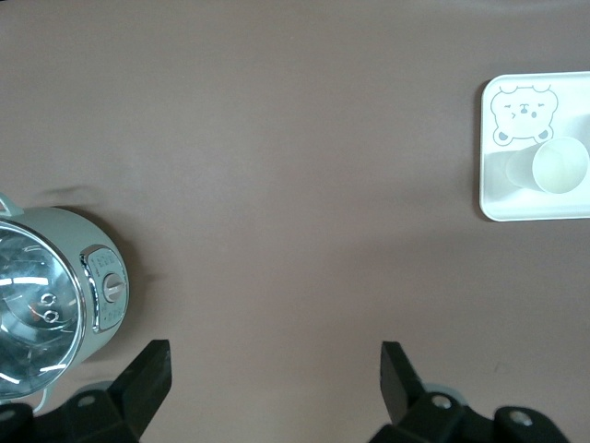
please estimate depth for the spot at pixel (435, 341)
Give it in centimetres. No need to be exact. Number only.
59
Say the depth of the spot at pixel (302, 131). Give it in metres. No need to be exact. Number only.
0.56
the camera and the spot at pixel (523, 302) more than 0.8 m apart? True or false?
False
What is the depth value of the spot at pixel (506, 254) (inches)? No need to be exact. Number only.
23
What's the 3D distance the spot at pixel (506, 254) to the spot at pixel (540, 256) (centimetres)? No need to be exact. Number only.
6
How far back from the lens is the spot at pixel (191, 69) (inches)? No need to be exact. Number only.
22
